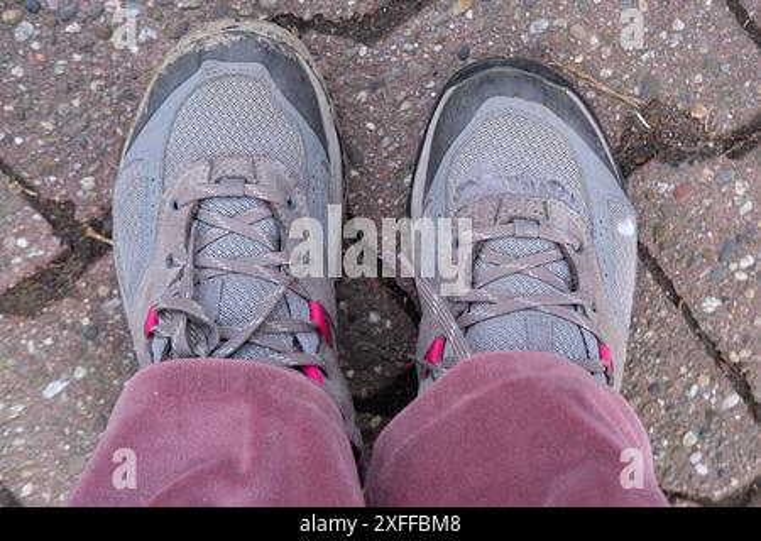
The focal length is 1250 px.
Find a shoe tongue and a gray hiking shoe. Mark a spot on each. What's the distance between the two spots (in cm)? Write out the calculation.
Shoe tongue: pixel (246, 288), depth ≈ 57.6 cm
Gray hiking shoe: pixel (229, 208), depth ≈ 59.3 cm
Gap across the image ≈ 3.9 cm
Depth gap = 59.3 − 57.6 = 1.7 cm
Straight-line distance = √(gap across the image² + depth gap²) = √(3.9² + 1.7²) = 4.3 cm
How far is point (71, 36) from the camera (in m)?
0.623
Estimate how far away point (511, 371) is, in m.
0.516
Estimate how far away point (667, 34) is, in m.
0.641
